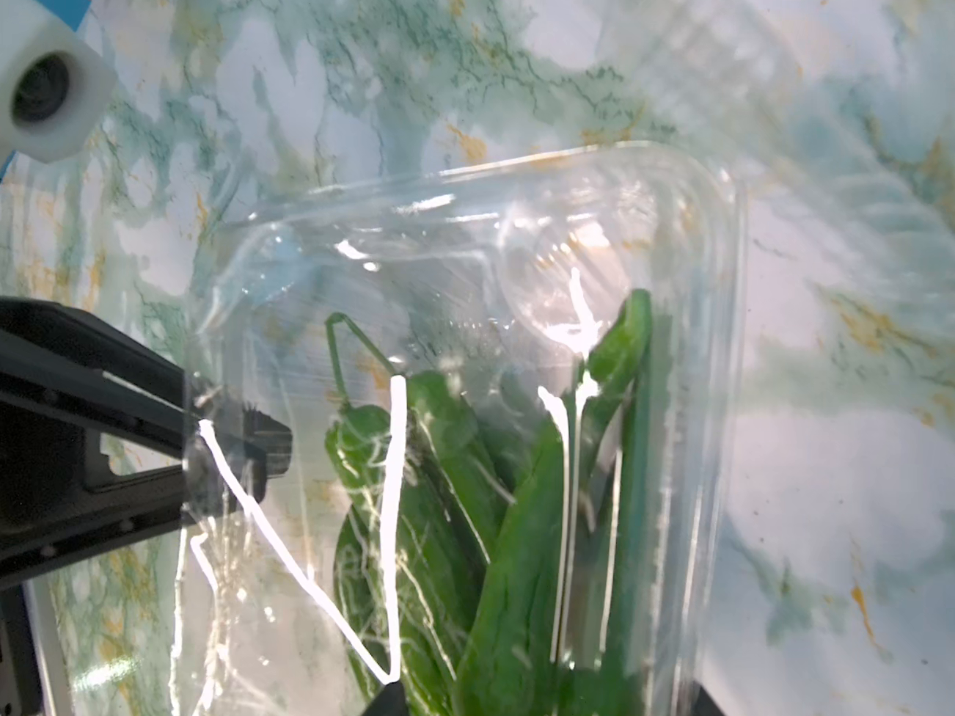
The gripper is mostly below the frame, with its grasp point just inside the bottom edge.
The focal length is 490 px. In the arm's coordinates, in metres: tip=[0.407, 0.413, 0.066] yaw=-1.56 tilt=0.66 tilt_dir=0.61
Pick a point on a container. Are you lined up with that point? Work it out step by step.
Container: pixel (724, 340)
Spot straight below the gripper: (526, 709)
Gap right in the image: about 0.036 m
Gap up in the image: about 0.075 m
Image right, in the arm's axes = (cos(yaw), sin(yaw)) = (cos(-1.56), sin(-1.56)) = (0.011, -1.000)
Image up, in the arm's axes = (-sin(yaw), cos(yaw)) = (1.000, 0.011)
Move = gap right * image right + gap up * image up = 0.036 * (0.011, -1.000) + 0.075 * (1.000, 0.011) = (0.075, -0.035) m
Target = tip + move = (0.407, 0.413) + (0.075, -0.035) = (0.482, 0.378) m
Distance to move = sqrt(0.075^2 + (-0.035)^2) = 0.083 m
Lined up (within 0.02 m)? 0.083 >= 0.02, so no
